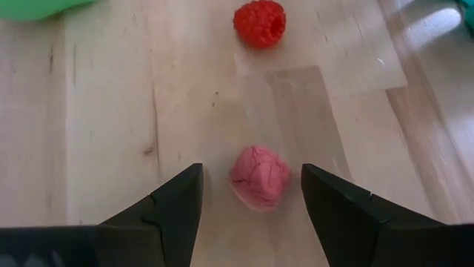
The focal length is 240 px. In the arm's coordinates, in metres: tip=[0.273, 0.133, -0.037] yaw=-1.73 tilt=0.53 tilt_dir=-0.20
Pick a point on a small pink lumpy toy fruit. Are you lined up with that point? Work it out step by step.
Small pink lumpy toy fruit: pixel (258, 178)
Going straight down, the gripper lands at: (259, 174)
Error right in the picture ≈ -0.002 m
Error up in the picture ≈ -0.001 m
Picture right, in the arm's axes = (cos(yaw), sin(yaw)) = (cos(-1.73), sin(-1.73)) = (-0.159, -0.987)
Picture up, in the arm's axes = (-sin(yaw), cos(yaw)) = (0.987, -0.159)
Move = error right · picture right + error up · picture up = -0.002 · (-0.159, -0.987) + (-0.001) · (0.987, -0.159) = (-0.001, 0.002) m
New position = tip + move = (0.273, 0.133) + (-0.001, 0.002) = (0.272, 0.135) m
Distance to move = √((-0.001)² + 0.002²) = 0.002 m
Lined up (within 0.02 m)? 0.002 < 0.02, so yes
